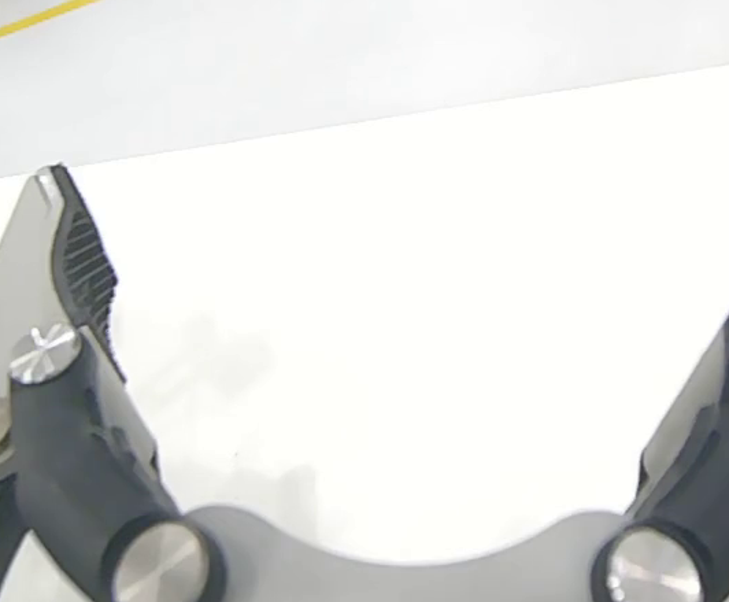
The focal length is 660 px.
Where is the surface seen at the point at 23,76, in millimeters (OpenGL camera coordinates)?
(-1222, 787, -2310)

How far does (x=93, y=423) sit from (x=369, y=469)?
0.915ft

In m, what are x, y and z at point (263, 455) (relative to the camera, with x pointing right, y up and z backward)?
(-0.054, -0.080, -0.392)

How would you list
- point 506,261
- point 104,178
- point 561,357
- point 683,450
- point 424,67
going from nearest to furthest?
1. point 683,450
2. point 561,357
3. point 506,261
4. point 104,178
5. point 424,67

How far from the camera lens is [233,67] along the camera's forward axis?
65.68 inches

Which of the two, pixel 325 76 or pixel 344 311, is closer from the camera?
pixel 344 311

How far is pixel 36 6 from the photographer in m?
2.601

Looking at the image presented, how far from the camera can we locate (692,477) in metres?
0.068

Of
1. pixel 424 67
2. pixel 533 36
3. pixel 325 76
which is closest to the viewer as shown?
pixel 533 36

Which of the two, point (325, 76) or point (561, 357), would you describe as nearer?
point (561, 357)

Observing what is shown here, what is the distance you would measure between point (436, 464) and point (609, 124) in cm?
19.6

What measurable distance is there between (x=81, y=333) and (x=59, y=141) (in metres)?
2.078

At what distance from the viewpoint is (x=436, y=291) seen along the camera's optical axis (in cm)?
36.6

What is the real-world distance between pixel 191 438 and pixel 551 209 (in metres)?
0.250

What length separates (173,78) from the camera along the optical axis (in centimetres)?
178.1

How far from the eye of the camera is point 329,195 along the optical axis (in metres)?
0.442

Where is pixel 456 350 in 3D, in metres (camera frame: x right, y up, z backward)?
(0.047, -0.024, -0.347)

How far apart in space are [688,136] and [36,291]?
12.08 inches

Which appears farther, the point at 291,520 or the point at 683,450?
the point at 291,520

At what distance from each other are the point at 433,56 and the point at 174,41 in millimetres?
943

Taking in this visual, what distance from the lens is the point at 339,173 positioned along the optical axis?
446mm

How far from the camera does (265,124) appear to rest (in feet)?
4.906

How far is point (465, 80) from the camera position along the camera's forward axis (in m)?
1.242
